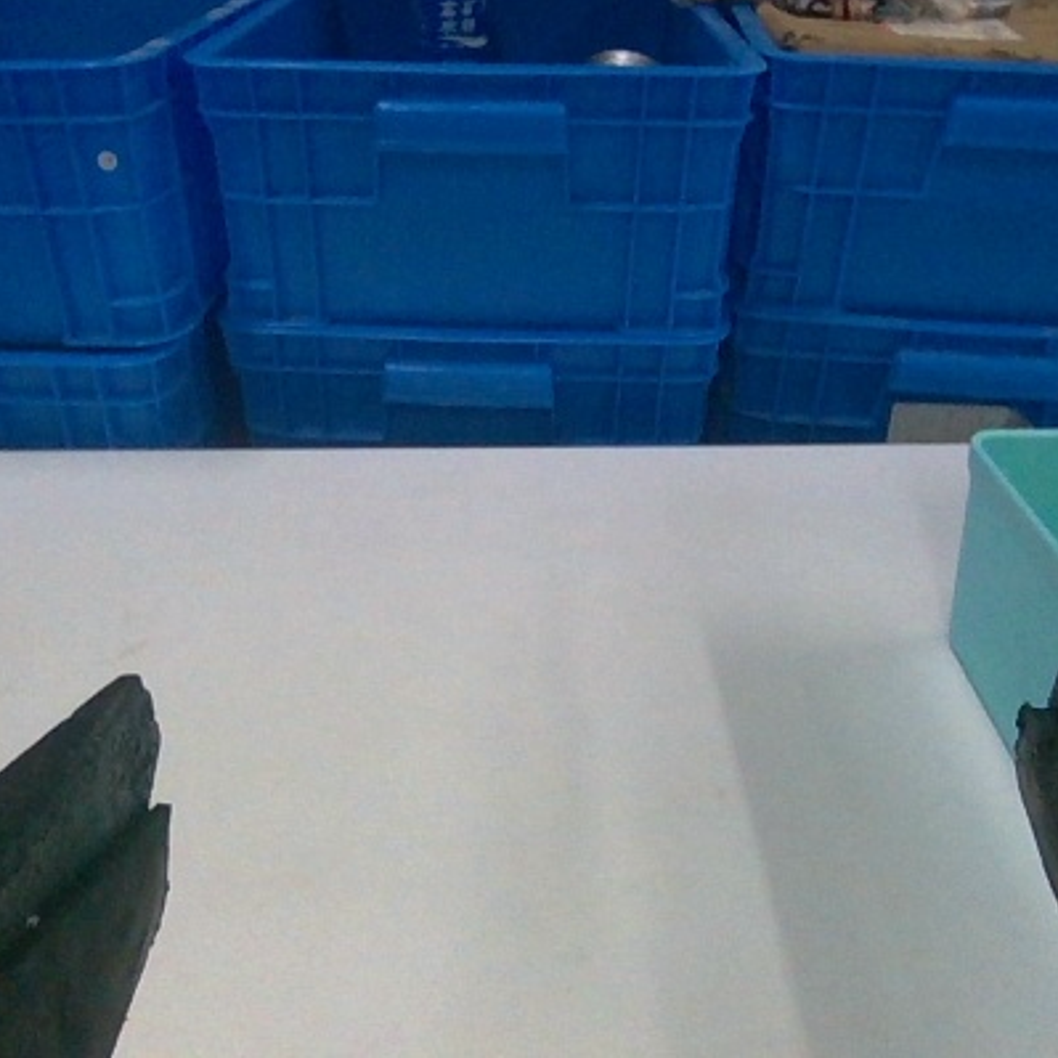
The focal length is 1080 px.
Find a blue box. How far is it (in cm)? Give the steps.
Position in the image: (534, 189)
Edge pixels: (218, 145), (735, 149)
Size in pixels = √((735 - 218)² + (149 - 145)²) = 517 px
True size ≈ 28.5 cm
Distance = focal length · true size / size in pixels = 1080 · 28.5 / 517 = 59.5 cm
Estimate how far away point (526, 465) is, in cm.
61.0
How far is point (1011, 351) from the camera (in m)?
0.674
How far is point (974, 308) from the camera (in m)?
0.670
